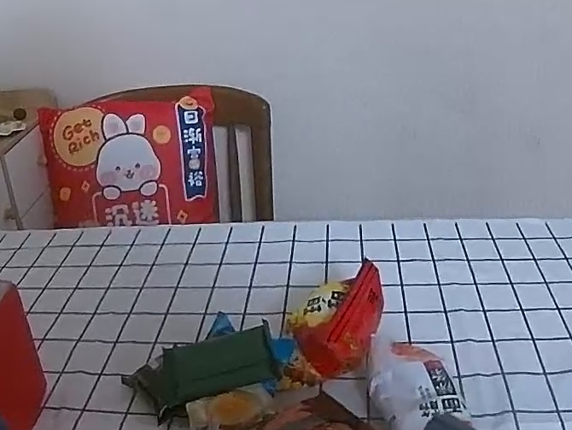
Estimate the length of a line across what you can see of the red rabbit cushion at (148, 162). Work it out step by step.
Physical size ≈ 33.7 cm
Edges: (49, 175), (212, 154)
Size in the image = sqrt((212 - 49)^2 + (175 - 154)^2) = 164 px
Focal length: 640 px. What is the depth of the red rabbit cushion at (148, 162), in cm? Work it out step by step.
Depth = focal length * physical size / size in the image = 640 * 33.7 / 164 = 131.5 cm
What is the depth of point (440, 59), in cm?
121.3
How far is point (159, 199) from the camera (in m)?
1.257
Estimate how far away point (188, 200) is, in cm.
127.5
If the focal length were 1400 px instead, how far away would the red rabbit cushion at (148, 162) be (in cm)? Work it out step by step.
Depth = focal length * physical size / size in the image = 1400 * 33.7 / 164 = 287.7 cm
